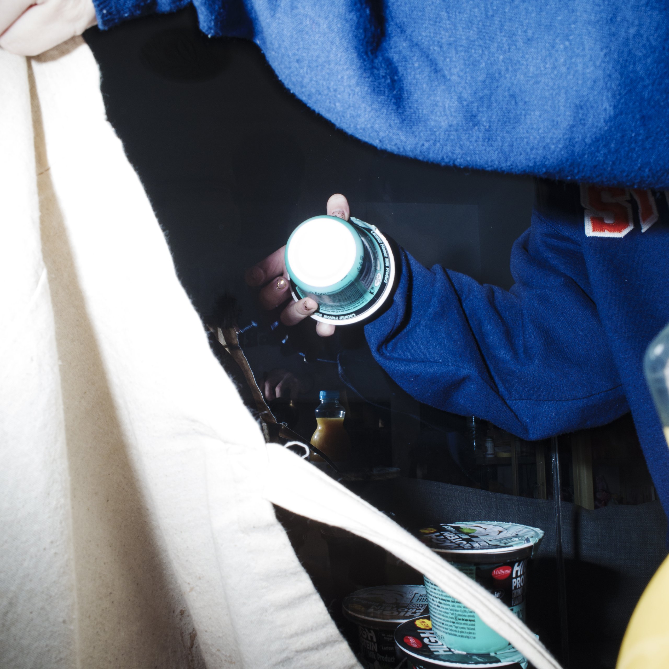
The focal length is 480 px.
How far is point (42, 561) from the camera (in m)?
0.235
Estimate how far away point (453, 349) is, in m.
0.477
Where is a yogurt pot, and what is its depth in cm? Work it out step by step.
Pixel: (487, 569)
Endpoints: (457, 650), (496, 522)
Size in the image = √((496 − 457)² + (650 − 522)²) = 134 px
Physical size ≈ 9.9 cm
Depth = focal length × physical size ÷ size in the image = 480 × 9.9 ÷ 134 = 35.5 cm
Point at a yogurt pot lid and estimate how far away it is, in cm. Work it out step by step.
Pixel: (481, 538)
Endpoints: (418, 536), (540, 538)
Size in the image = √((540 − 418)² + (538 − 536)²) = 122 px
Physical size ≈ 9.6 cm
Depth = focal length × physical size ÷ size in the image = 480 × 9.6 ÷ 122 = 37.8 cm
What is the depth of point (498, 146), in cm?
22.4
